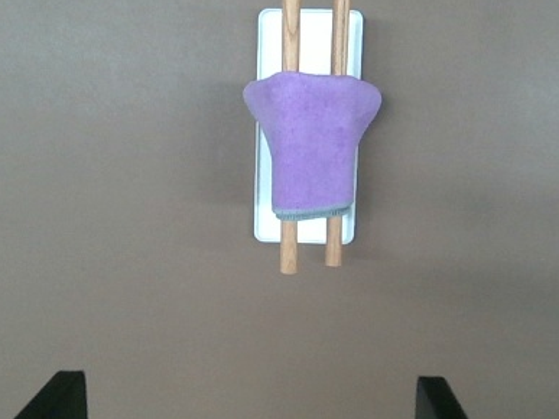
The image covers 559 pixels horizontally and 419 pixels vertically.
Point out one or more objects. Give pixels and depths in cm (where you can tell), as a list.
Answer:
- towel (312, 140): 46.2 cm
- rack (266, 205)

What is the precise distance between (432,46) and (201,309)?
0.372 metres

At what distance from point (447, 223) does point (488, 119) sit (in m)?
0.117

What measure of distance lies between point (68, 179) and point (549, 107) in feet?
1.683

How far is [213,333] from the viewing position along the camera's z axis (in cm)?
62.5

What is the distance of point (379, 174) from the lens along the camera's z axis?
0.590 metres

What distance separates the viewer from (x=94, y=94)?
1.928 ft

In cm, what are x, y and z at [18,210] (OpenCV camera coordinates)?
(-28.4, 0.1, 61.1)

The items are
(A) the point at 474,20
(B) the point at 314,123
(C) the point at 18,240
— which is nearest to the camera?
(B) the point at 314,123

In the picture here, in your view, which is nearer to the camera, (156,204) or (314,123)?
(314,123)

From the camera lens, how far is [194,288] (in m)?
0.618

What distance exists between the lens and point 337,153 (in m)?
0.478

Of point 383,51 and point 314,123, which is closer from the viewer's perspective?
point 314,123

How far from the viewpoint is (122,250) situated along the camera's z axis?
61.4 centimetres

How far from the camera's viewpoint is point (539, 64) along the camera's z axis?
22.22 inches

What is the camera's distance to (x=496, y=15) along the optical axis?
55.8cm

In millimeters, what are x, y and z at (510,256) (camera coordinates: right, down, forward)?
(249, 50, 598)

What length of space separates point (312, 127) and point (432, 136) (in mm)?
181
